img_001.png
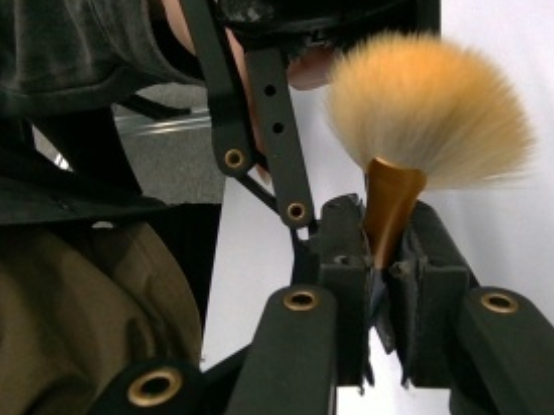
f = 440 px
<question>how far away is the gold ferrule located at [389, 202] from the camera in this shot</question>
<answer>~88 millimetres</answer>
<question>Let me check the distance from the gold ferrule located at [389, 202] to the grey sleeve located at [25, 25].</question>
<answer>~277 millimetres</answer>
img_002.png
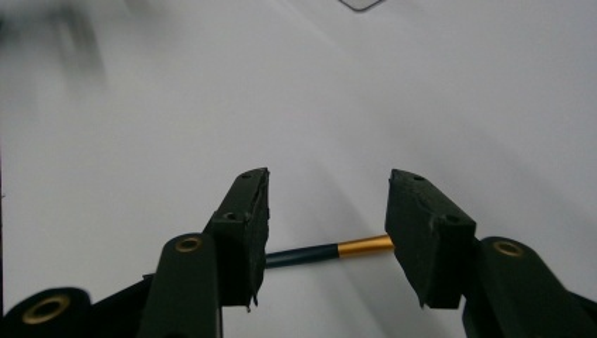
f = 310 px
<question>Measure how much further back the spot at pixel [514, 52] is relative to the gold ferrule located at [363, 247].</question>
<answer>~51 millimetres</answer>
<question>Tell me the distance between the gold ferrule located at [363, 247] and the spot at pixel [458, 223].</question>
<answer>~86 millimetres</answer>
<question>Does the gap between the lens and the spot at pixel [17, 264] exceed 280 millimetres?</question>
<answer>no</answer>
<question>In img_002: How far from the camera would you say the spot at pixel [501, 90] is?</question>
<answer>~189 millimetres</answer>
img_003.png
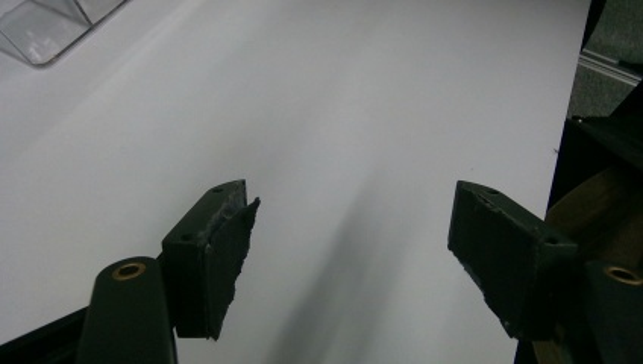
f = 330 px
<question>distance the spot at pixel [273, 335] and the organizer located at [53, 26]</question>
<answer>~242 millimetres</answer>
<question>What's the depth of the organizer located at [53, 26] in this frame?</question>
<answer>~216 millimetres</answer>
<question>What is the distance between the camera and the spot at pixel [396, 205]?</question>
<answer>~179 millimetres</answer>
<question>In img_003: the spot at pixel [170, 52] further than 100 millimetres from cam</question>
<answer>yes</answer>
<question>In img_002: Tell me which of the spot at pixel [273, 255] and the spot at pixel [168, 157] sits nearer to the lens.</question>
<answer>the spot at pixel [273, 255]</answer>
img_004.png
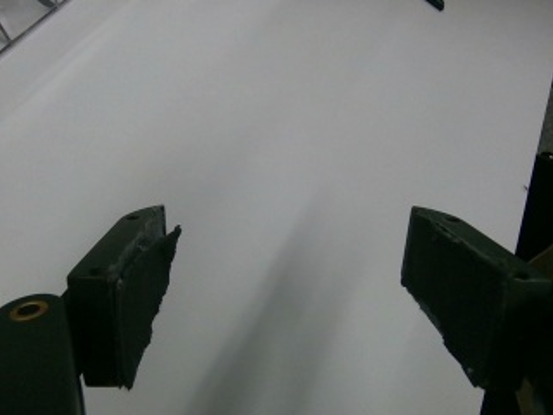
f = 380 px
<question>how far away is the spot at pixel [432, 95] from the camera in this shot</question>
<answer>~234 millimetres</answer>
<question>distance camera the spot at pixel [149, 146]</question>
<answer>~197 millimetres</answer>
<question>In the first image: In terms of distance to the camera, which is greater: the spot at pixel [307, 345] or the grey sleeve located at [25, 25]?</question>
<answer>the grey sleeve located at [25, 25]</answer>
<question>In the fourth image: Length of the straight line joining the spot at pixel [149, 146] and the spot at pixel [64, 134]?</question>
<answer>~47 millimetres</answer>
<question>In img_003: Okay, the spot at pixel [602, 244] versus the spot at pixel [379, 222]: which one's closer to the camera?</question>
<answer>the spot at pixel [379, 222]</answer>
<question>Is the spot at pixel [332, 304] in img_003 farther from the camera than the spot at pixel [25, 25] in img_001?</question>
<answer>no</answer>
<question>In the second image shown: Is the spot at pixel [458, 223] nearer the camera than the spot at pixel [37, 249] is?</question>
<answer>yes</answer>
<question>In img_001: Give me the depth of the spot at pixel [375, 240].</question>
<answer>~93 millimetres</answer>
